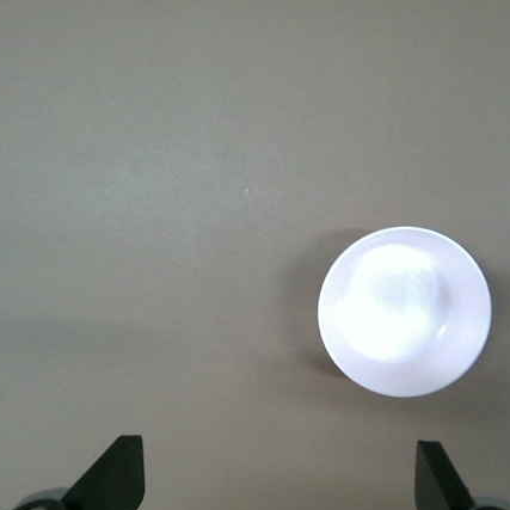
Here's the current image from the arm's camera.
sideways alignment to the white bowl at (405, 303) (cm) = right by 8
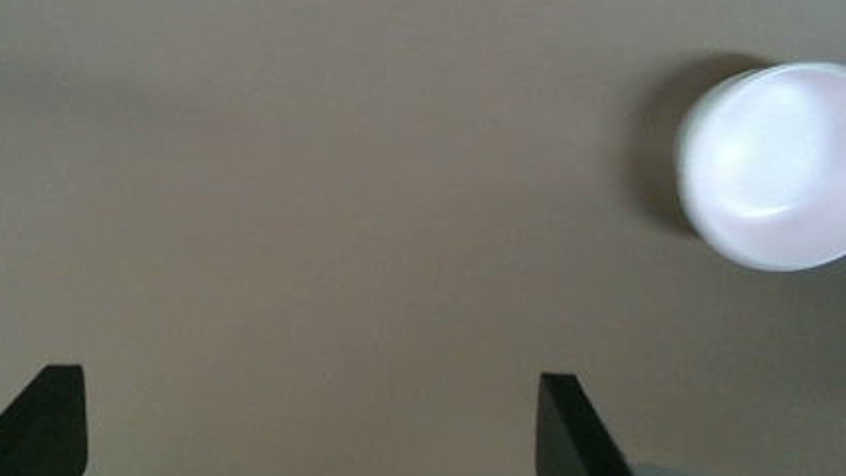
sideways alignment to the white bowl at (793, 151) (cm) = right by 26
